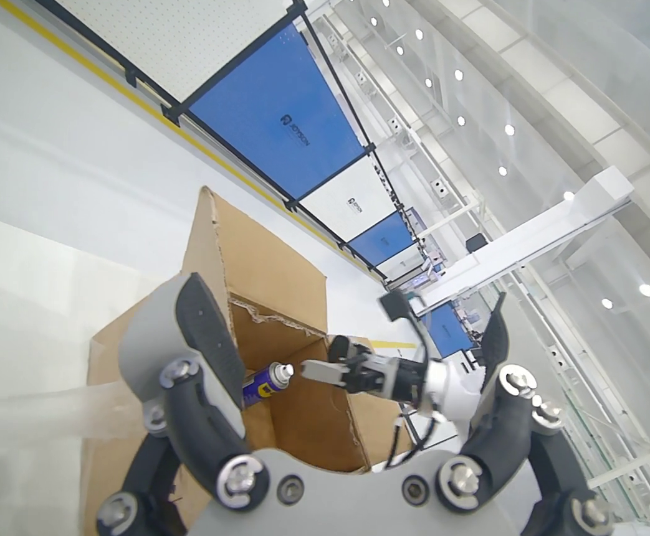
Question: Could you estimate how far pixel (287,185) is from the camera?
Answer: 3.07 m.

Question: What's the camera depth reading for pixel (487,26)?
Answer: 5.24 m.

Question: What is the direct line distance between pixel (542,459) and pixel (348,162)?
Answer: 3.26 m.

Question: Seen from the camera, which is farther off, pixel (487,206) or pixel (348,162)?
Answer: Pixel (487,206).

Question: Pixel (487,206) from pixel (287,185), distance?
Answer: 5.45 m.

Question: how far away is pixel (189,51) from the camera in this shot
Answer: 1.95 m.

Question: Nearer to camera: pixel (165,265), or pixel (542,459)?
Answer: Pixel (542,459).

